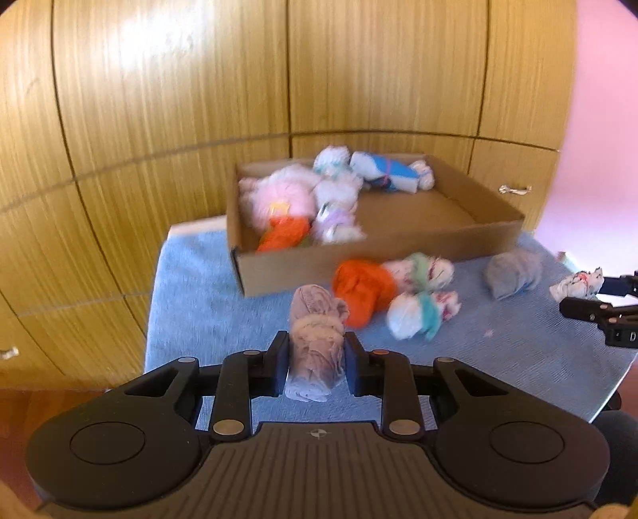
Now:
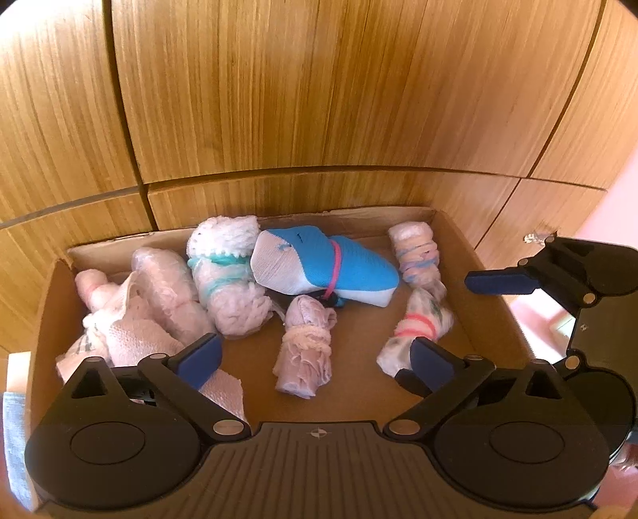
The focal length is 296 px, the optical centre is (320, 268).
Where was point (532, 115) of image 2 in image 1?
[466, 99]
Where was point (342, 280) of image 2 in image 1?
[388, 170]
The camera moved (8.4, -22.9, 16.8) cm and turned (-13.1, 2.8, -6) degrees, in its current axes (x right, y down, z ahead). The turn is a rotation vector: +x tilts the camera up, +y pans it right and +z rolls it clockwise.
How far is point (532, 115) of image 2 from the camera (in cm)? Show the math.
Same point in image 1: (466, 99)
Lens distortion: too large to triangulate
Depth ≈ 19.8 cm
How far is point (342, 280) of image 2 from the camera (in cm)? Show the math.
Same point in image 1: (388, 170)
Lens distortion: too large to triangulate
Depth ≈ 19.9 cm
